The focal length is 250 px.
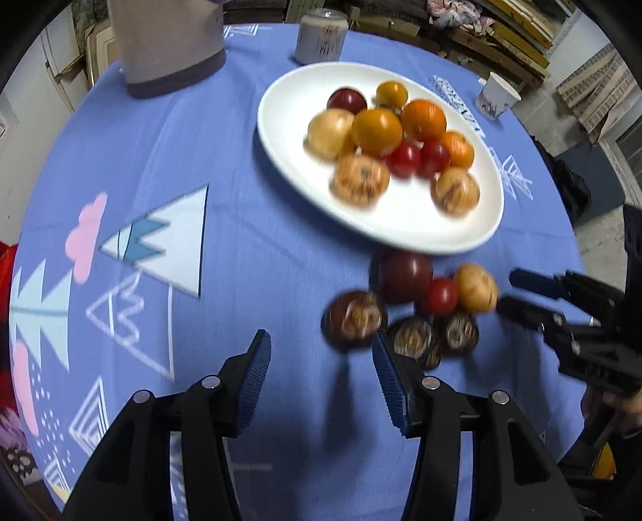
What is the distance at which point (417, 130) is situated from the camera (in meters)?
0.185

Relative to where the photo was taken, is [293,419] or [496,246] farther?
[496,246]

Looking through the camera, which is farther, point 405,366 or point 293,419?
point 293,419

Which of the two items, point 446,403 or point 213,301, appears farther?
point 213,301

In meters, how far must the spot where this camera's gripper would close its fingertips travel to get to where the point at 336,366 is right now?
0.042

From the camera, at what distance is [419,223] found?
7.68 inches

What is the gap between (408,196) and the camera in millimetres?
202

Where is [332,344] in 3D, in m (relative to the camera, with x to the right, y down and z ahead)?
(0.007, 0.049, 0.164)

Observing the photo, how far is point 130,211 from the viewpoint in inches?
6.34

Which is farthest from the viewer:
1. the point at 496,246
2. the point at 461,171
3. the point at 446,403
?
the point at 496,246

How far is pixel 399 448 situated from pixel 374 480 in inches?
1.30

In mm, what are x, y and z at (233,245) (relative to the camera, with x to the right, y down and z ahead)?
(-64, -20, 170)

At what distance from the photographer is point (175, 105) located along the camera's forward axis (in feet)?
0.663

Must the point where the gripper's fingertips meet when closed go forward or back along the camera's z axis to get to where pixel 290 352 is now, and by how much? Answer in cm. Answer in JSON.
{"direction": "forward", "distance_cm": 2.7}

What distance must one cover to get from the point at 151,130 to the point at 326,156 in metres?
0.197

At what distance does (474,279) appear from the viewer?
165 millimetres

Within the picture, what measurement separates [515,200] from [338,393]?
333 mm

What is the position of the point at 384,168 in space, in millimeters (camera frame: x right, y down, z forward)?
(45, -76, 165)

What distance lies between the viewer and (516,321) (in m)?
0.131

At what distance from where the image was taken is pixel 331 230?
0.187m

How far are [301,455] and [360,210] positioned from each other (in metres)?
0.186

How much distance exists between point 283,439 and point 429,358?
114mm

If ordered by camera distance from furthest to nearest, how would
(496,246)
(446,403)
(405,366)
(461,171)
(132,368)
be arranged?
(496,246) → (461,171) → (132,368) → (405,366) → (446,403)

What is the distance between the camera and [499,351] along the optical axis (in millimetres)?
187

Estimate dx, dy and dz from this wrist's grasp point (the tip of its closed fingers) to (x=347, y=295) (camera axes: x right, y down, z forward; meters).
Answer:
(0.017, -0.021, 0.027)

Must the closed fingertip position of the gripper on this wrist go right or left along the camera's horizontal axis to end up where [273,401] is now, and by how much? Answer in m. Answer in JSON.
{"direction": "left", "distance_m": 0.032}

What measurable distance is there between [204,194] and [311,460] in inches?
8.55
